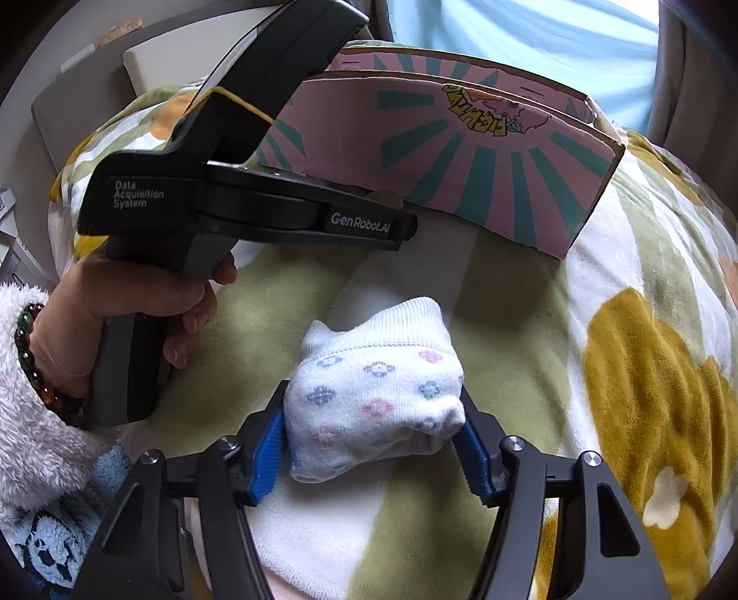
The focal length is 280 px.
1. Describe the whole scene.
A black gripper with blue pads holds a folded white sock with small colored flower patterns over a bed with a green, white and mustard floral cover. On the left, a person in a fuzzy sleeve and beaded bracelet holds a black handheld device. An open pink box with teal rays sits behind, with light blue fabric and grey curtains in the background.
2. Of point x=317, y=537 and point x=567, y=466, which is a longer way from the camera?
point x=317, y=537
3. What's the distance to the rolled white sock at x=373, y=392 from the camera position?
0.08m
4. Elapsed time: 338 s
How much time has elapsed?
338 s
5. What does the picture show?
A gripper holds a white patterned sock bundle above a bed, while a hand holds another black handheld device near a pink and teal box.
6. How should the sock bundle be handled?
Squeeze gently so it stays folded.
